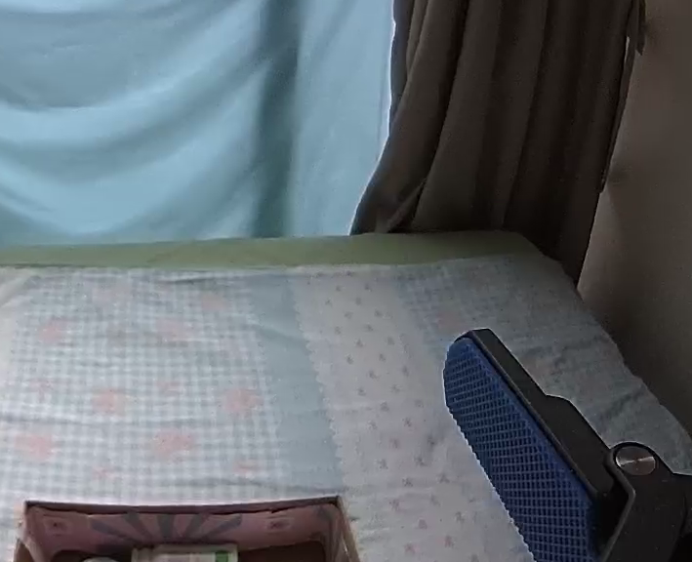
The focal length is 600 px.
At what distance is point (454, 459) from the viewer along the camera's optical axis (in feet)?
2.495

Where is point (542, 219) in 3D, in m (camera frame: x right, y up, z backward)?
(0.425, 0.115, -1.243)

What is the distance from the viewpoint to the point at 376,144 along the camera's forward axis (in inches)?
49.95

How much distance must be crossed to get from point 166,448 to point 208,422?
0.066 m

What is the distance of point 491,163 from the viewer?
113.0 cm

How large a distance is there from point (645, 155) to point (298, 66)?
0.707 meters

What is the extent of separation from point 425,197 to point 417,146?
101mm

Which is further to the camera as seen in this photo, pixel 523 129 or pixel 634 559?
pixel 523 129

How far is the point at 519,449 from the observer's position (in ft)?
0.329

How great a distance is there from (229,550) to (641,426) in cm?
61.0

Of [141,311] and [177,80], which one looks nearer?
[141,311]

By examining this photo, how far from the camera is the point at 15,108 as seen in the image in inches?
39.05

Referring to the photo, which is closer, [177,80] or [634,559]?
[634,559]

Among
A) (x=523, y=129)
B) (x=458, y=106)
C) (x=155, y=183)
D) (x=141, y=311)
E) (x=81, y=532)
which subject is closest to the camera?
(x=81, y=532)

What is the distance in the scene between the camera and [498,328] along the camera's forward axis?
963 mm

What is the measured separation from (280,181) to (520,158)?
19.85 inches

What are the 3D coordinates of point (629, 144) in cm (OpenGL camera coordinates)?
(56.9, 23.2, -107.4)

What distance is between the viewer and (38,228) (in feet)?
3.797

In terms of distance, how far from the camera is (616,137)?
3.550 ft

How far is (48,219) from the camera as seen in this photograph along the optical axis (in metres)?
1.151

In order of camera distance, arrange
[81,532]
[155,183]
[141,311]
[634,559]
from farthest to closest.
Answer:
[155,183] > [141,311] > [81,532] > [634,559]

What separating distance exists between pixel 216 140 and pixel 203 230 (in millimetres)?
216

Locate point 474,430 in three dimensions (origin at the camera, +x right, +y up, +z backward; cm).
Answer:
(2.7, -3.0, -11.7)
